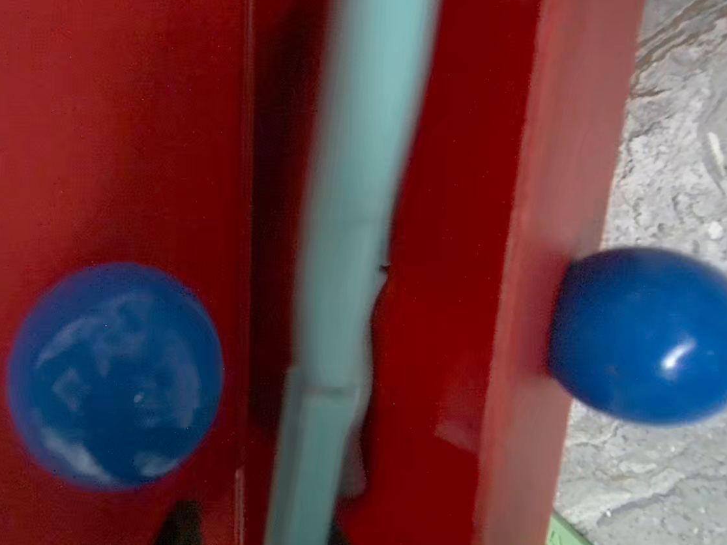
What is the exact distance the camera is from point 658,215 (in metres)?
0.19

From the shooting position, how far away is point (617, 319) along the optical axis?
9.9cm

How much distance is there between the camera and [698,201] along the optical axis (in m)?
0.18

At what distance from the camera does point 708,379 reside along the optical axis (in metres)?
0.10

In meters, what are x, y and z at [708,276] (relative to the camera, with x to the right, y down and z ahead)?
(0.061, 0.001, 0.100)

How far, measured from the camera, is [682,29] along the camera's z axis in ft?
0.59

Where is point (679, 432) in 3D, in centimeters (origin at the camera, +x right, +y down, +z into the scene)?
(11.2, 5.6, 19.7)

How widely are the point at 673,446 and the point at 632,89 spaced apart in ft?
0.41

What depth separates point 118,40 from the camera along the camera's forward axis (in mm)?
62

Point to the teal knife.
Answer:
[365, 143]

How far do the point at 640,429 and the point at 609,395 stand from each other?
0.397 feet

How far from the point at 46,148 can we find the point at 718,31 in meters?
0.20

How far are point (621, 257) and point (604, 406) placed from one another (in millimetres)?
29

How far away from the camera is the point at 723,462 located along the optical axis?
0.19m

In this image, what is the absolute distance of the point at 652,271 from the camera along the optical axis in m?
0.10
